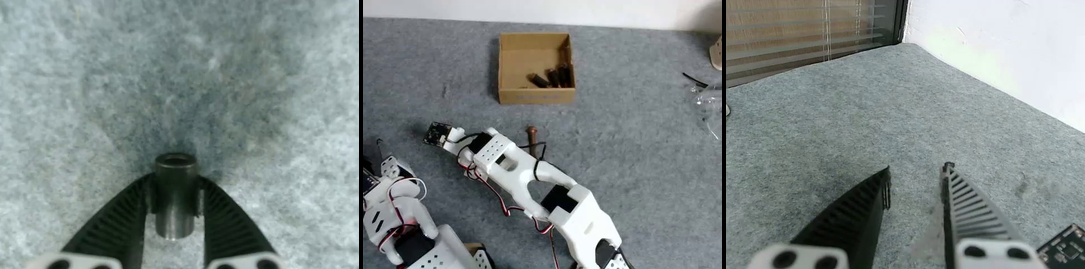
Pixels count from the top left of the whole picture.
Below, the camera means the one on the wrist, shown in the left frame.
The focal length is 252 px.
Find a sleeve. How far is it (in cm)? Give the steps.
Pixel: (175, 196)
Opposite edges: (166, 152), (181, 238)
Size in the image = sqrt((181 - 166)**2 + (238 - 152)**2) = 87 px
True size ~ 3.6 cm
Distance = focal length * true size / size in the image = 252 * 3.6 / 87 = 10.4 cm
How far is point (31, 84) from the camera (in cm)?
10.3
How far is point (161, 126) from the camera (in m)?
0.110
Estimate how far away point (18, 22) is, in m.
0.097
